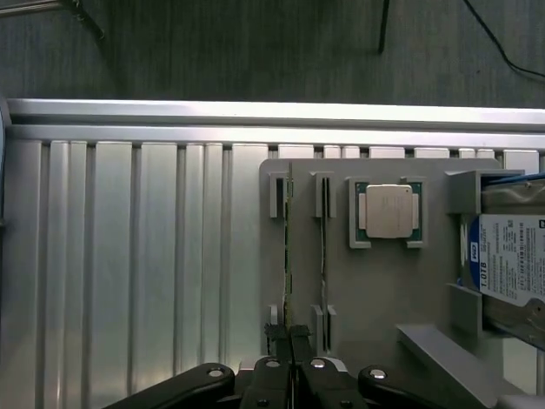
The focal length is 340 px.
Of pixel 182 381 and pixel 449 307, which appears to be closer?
pixel 182 381

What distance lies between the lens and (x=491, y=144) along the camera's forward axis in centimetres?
30.2

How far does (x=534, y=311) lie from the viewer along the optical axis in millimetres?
208

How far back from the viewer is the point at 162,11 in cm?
115.7

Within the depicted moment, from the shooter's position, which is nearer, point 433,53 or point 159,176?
point 159,176

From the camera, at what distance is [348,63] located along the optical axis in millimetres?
1169

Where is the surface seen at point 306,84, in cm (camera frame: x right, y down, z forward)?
(11.5, -40.4, 116.0)

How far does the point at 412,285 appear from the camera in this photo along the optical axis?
0.29m

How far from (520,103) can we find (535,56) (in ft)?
0.59

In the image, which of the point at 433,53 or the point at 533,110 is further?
the point at 433,53

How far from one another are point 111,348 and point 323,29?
118.3cm

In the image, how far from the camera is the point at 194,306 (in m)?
0.29

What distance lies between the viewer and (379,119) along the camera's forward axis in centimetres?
30.1

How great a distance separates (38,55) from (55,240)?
1.16 m

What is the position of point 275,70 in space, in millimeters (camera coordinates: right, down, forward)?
(12, -451, 1159)

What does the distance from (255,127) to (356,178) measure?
10.0 centimetres

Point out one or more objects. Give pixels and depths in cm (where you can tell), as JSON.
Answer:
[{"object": "processor chip", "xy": [386, 211], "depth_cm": 27.8}, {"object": "ram", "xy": [289, 247]}, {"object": "hard drive", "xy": [514, 272], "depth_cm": 22.4}]

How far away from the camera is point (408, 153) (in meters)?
0.31
